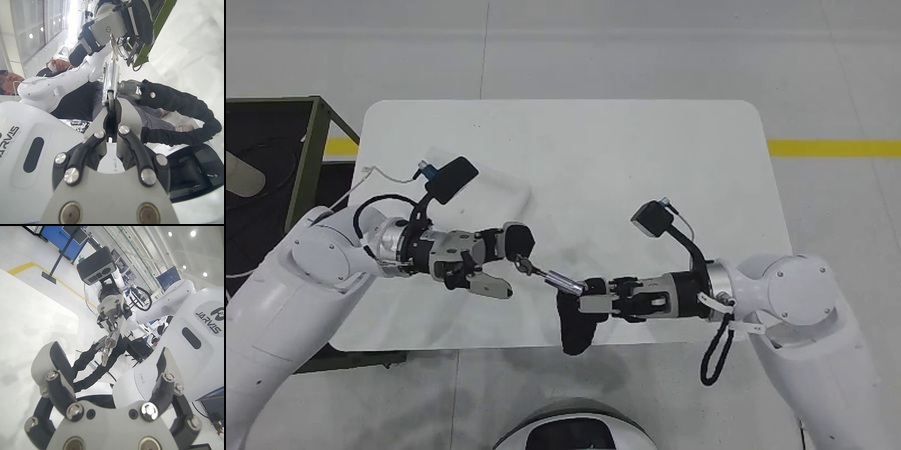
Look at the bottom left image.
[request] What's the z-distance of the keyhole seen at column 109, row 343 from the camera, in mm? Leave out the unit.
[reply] 162
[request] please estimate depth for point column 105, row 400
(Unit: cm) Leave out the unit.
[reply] 92.5
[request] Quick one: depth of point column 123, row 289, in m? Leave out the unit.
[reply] 0.292
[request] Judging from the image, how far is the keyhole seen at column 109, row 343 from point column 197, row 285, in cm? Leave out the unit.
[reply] 643.0
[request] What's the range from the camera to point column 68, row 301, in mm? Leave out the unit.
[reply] 2181
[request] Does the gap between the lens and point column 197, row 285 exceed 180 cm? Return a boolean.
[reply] true
